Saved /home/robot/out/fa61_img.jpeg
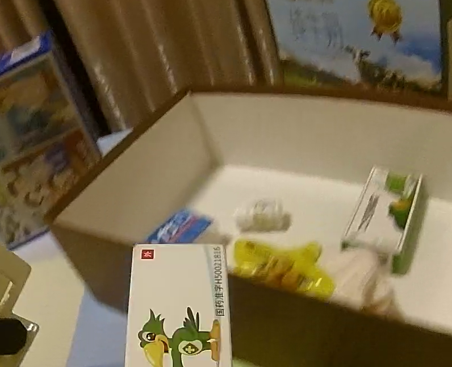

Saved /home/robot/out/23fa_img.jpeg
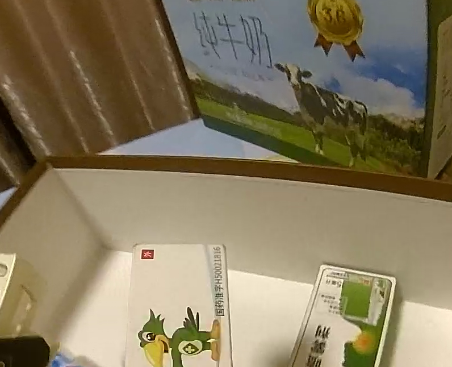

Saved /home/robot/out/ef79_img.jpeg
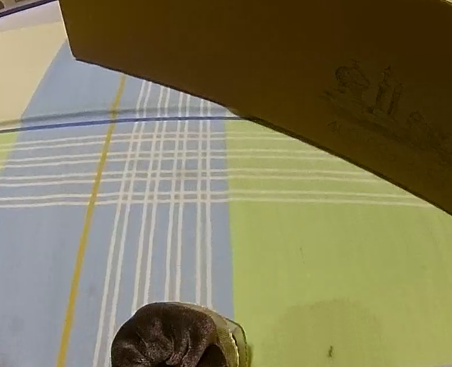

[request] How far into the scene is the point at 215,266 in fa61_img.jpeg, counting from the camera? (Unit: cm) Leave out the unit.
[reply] 15.2
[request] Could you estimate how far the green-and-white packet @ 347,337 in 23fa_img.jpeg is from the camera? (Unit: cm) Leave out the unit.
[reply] 24.7
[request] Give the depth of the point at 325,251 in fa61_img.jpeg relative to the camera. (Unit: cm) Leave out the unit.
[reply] 39.8
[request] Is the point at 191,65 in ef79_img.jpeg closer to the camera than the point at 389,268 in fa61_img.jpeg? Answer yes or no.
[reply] Yes.
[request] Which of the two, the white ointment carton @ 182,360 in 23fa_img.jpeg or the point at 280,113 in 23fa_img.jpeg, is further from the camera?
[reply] point at 280,113 in 23fa_img.jpeg
